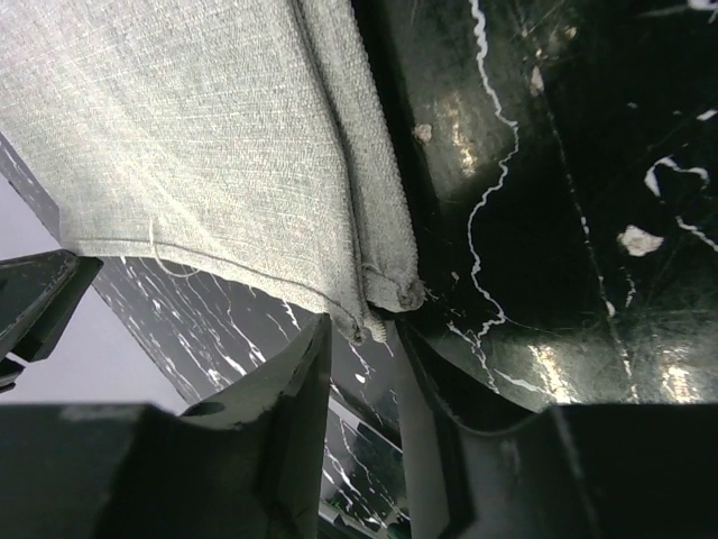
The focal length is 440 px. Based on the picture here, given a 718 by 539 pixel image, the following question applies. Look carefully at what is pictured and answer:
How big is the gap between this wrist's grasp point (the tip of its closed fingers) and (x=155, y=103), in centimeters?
10.9

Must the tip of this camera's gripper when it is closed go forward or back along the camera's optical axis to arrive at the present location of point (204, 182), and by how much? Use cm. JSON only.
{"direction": "forward", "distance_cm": 1.8}

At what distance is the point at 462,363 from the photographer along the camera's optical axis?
140 mm

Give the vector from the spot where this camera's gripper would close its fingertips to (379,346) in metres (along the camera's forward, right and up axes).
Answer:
(0.018, 0.008, -0.008)

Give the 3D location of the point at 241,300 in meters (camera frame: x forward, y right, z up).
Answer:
(0.234, -0.065, -0.014)

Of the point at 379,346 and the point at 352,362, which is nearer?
the point at 379,346

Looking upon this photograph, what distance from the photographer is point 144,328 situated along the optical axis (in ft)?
1.575

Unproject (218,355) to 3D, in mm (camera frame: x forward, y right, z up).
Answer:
(335, -111, -62)

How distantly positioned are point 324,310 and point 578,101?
0.105 metres

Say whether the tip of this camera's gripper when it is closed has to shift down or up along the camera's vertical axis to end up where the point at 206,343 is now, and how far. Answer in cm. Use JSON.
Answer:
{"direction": "down", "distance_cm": 3.3}

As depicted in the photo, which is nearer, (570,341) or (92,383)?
(570,341)

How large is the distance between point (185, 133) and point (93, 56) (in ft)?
0.175

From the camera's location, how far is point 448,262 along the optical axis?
0.386 feet

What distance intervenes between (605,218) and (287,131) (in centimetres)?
8.1

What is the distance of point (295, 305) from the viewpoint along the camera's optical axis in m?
0.195

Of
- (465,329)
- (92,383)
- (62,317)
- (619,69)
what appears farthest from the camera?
(92,383)

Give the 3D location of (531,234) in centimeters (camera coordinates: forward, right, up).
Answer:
(9.6, 3.7, 0.9)

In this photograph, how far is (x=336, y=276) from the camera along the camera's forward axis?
0.453 ft

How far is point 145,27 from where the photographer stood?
5.32 inches

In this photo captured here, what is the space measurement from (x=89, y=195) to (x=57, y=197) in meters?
0.032

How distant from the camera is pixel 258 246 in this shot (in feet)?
0.554

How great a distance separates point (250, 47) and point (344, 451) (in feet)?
0.777

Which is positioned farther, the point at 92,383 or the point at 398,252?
the point at 92,383

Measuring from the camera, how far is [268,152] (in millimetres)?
131

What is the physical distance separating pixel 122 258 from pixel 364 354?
10.47 inches

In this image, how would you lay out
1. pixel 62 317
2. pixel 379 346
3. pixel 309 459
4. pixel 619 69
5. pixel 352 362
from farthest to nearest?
pixel 62 317, pixel 352 362, pixel 379 346, pixel 309 459, pixel 619 69

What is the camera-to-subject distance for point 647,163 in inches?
2.88
